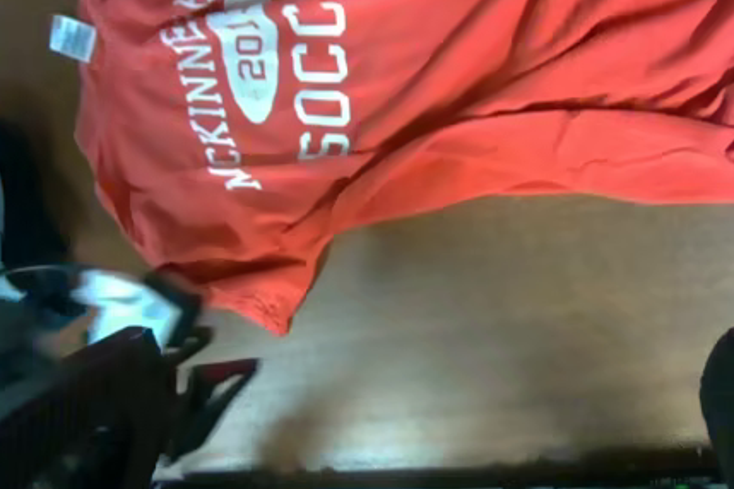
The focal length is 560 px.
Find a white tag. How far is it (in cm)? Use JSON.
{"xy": [72, 43], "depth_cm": 54.7}
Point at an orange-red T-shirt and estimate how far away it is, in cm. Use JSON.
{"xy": [327, 96], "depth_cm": 46.4}
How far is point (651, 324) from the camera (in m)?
0.41
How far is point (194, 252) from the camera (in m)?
0.56
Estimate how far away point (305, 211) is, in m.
0.50
